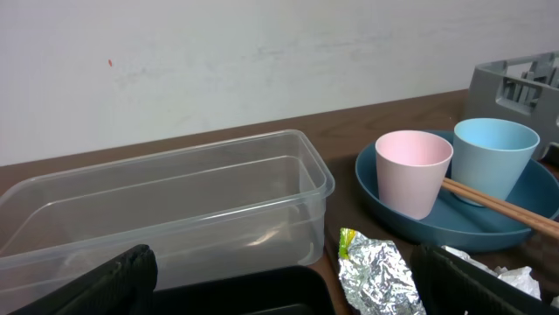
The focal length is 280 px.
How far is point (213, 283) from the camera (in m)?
0.23
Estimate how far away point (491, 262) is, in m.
0.27
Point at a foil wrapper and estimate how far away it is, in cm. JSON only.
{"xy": [376, 272], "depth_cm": 24.1}
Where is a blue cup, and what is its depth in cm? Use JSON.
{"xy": [480, 152], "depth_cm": 28.3}
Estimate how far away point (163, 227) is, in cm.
21.9
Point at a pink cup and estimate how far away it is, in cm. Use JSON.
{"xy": [414, 152], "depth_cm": 31.9}
